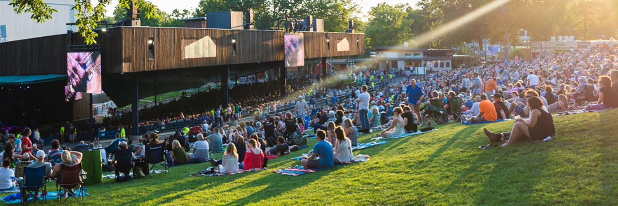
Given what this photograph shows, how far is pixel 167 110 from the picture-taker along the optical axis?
114ft

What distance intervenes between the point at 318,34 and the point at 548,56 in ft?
76.7

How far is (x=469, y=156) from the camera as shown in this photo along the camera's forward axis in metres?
10.6

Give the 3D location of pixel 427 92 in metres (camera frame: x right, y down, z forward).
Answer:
(6.18, -0.57, 29.16)

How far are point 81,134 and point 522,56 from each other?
64351 millimetres

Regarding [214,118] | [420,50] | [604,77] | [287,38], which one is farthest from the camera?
[420,50]

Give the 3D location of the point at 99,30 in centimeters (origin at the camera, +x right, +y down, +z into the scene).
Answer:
(-945, -327, 2516)

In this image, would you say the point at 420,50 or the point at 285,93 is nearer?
the point at 285,93

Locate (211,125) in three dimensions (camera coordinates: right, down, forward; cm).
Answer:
(-492, 113, 2800)

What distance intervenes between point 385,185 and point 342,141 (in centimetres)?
252

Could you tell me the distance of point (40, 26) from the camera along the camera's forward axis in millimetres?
46656

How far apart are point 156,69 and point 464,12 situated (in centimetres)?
5786

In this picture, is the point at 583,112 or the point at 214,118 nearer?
the point at 583,112

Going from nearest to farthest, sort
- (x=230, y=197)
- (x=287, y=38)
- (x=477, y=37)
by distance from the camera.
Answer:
(x=230, y=197) → (x=287, y=38) → (x=477, y=37)

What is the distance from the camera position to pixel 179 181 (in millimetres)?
11914

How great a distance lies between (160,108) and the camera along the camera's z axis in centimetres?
3525

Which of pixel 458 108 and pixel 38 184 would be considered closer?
pixel 38 184

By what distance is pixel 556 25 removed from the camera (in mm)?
78875

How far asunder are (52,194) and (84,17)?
470cm

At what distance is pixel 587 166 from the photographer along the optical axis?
28.2 feet

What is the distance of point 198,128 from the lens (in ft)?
80.2

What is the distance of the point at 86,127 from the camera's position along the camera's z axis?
30047mm

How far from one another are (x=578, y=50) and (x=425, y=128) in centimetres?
4648
